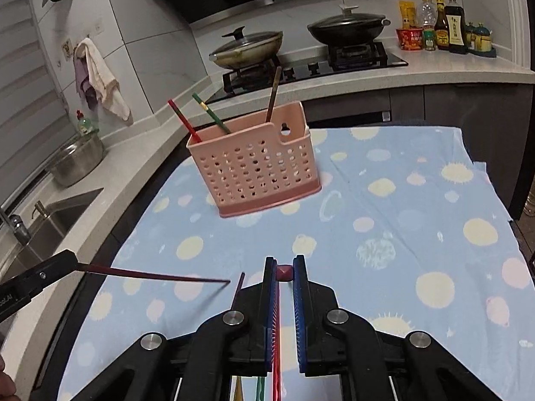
1. How far into the scene is the green chopstick at column 209, row 110, counting from the camera?
1) 12.7 cm
2) 40.5 cm
3) 22.7 cm
2
2. Does a 30 cm opening suffice to grasp the pink perforated utensil holder across its width?
1) Yes
2) No
1
